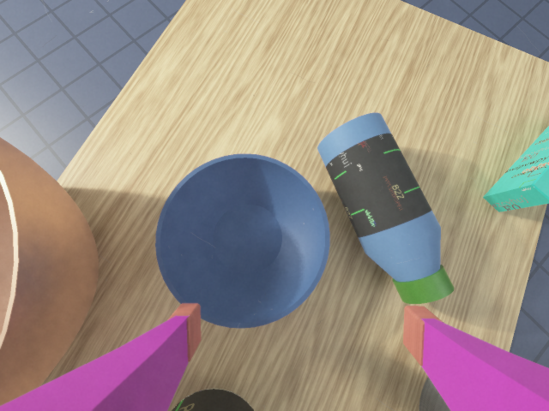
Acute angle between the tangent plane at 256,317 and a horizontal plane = 67°
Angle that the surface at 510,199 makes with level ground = 90°
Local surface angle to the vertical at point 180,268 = 35°
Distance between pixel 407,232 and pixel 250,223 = 99 mm
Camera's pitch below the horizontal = 79°
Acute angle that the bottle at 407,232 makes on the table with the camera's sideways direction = 68°
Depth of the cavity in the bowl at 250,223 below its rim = 30 mm
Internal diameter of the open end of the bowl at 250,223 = 97 mm
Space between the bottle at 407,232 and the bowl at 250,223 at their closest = 18 mm
